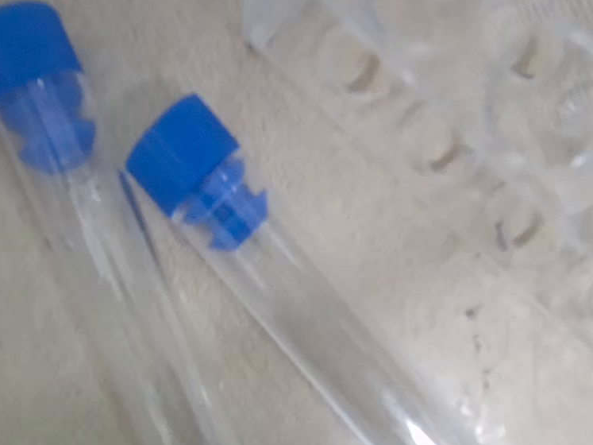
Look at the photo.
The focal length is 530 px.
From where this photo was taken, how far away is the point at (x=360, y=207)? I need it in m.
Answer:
0.095m
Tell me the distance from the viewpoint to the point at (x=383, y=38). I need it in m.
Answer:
0.096m
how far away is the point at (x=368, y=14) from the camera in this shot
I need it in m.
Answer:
0.096m
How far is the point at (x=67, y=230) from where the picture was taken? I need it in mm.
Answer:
89mm
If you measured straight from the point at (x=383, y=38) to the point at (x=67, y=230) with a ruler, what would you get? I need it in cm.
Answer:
6.1cm
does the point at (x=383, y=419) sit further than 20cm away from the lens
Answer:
no
